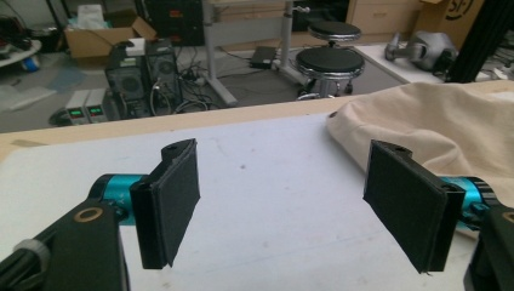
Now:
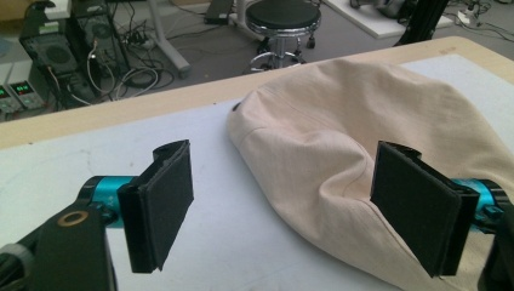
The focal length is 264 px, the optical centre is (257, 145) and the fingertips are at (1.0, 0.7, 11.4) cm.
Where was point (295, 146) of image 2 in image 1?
[398, 136]
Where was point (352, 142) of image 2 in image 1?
[444, 137]
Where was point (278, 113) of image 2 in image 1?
[366, 121]
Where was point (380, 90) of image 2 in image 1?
[457, 105]
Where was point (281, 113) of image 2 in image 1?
[370, 121]
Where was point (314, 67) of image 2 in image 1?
[397, 88]
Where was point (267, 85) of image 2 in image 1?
[358, 99]
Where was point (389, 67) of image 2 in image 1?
[465, 88]
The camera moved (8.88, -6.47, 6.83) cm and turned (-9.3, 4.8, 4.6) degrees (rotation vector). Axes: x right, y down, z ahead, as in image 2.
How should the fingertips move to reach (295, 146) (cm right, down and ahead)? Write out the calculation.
Match in image 1: (398, 136)
Lens distortion: small
Without the rotation = (398, 136) rotated by (9.3, -4.8, -4.6) degrees = (371, 83)
Disparity in x = 371 − 295 = 76 px
Pixels from centre = 371 − 257 = 114 px
Depth = (focal length × move right − pixels from centre × move ahead) / disparity = (264 × 8.88 − 114 × 6.83) / 76 = (2344.32 − 778.62) / 76 = 1565.7 / 76 = 20.6 cm
Right of the camera = (x − centre x) × depth / focal length = (295 − 257) × 20.6 / 264 = 3.0 cm
Down from the camera = (y − centre y) × depth / focal length = (146 − 145) × 20.6 / 264 = 0.1 cm
Offset = (right, down, depth) − fingertips = (3.0, 0.1, 20.6) − (1.0, 0.7, 11.4) = (2.0, -0.6, 9.2) cm
Is that point where the fingertips would close? no
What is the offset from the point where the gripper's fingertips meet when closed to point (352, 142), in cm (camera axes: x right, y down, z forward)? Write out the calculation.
Match in image 1: (444, 137)
Lens distortion: small
Without the rotation = (444, 137) rotated by (9.3, -4.8, -4.6) degrees = (413, 81)
Disparity in x = 413 − 352 = 61 px
Pixels from centre = 413 − 257 = 156 px
Depth = (focal length × move right − pixels from centre × move ahead) / disparity = (264 × 8.88 − 156 × 6.83) / 61 = (2344.32 − 1065.48) / 61 = 1278.84 / 61 = 21.0 cm
Right of the camera = (x − centre x) × depth / focal length = (352 − 257) × 21.0 / 264 = 7.6 cm
Down from the camera = (y − centre y) × depth / focal length = (142 − 145) × 21.0 / 264 = -0.2 cm
Offset = (right, down, depth) − fingertips = (7.6, -0.2, 21.0) − (1.0, 0.7, 11.4) = (6.6, -0.9, 9.6) cm
Is that point where the fingertips would close? no
